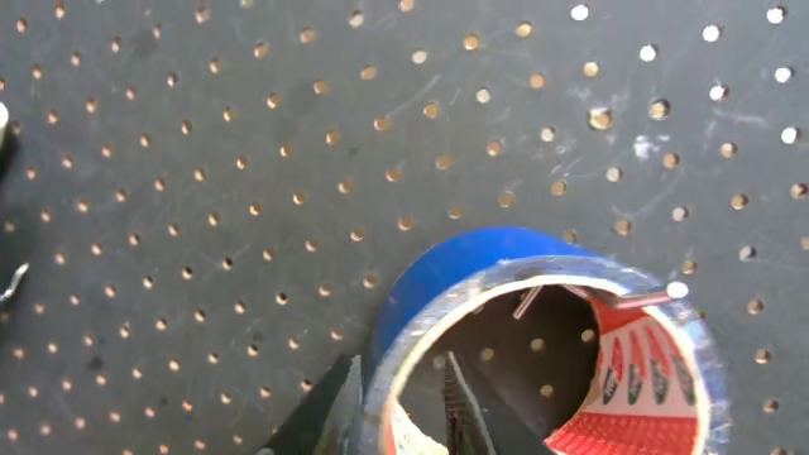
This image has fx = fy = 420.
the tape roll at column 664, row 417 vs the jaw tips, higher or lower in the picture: Lower
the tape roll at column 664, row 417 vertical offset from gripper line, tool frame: Down 0.8 inches
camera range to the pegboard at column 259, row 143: 6.3 inches
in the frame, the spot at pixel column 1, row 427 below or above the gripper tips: Below
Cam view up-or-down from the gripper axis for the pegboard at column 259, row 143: Up
